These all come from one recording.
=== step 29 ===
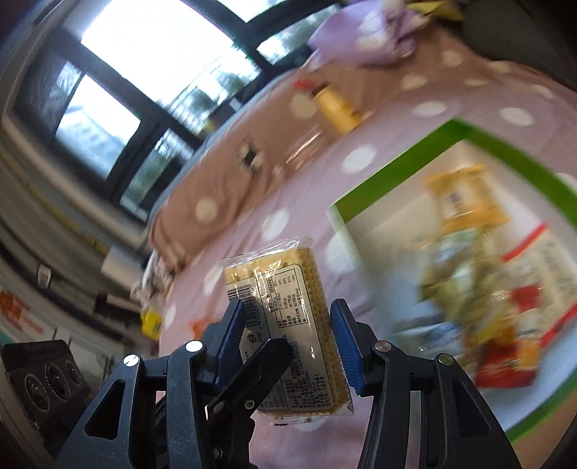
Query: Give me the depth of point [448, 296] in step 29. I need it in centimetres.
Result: 13.2cm
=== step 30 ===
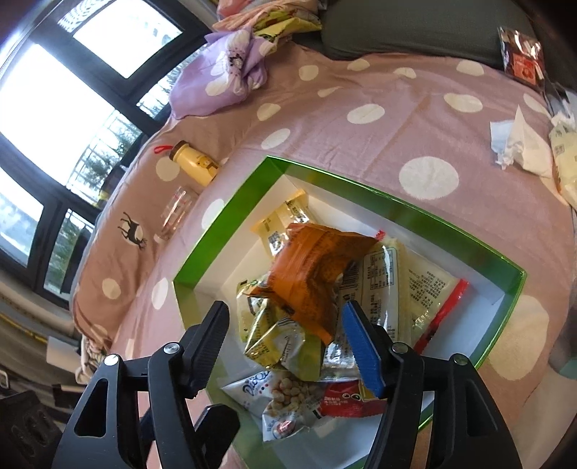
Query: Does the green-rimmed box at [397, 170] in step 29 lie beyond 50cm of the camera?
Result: no
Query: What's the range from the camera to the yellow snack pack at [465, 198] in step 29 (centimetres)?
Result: 16.6cm
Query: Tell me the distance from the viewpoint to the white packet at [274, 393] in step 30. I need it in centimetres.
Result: 13.7cm
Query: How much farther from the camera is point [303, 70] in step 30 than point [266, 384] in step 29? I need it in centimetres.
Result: 42.5cm
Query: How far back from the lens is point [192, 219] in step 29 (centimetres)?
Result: 63.3cm
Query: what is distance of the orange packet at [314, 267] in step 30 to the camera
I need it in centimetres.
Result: 13.7cm
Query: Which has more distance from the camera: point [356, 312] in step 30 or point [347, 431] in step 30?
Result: point [347, 431] in step 30
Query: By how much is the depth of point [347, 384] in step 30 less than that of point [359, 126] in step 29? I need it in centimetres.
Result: 30.7cm
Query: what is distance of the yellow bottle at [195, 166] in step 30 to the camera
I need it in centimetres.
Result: 49.1cm
